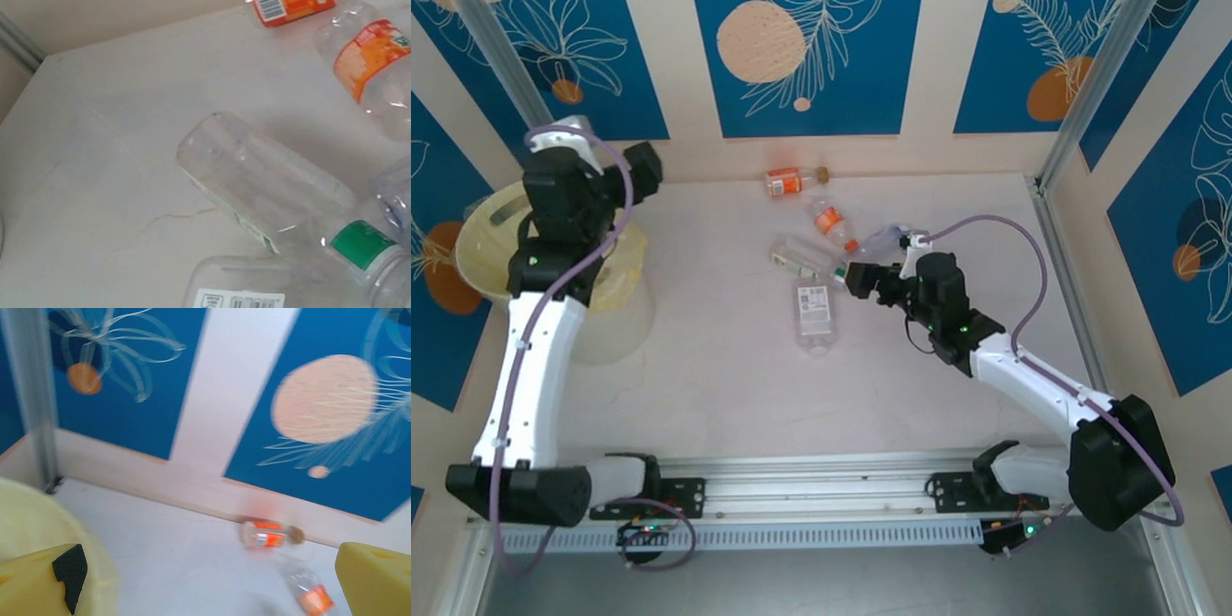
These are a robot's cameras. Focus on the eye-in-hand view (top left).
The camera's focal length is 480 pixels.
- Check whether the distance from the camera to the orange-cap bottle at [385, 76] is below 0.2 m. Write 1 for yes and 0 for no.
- 0
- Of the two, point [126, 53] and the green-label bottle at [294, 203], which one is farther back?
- point [126, 53]
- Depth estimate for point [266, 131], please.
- 0.428 m.
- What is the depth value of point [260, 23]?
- Close to 0.491 m.
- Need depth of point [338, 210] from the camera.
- About 0.286 m.
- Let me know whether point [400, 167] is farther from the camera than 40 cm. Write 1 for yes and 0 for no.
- 0
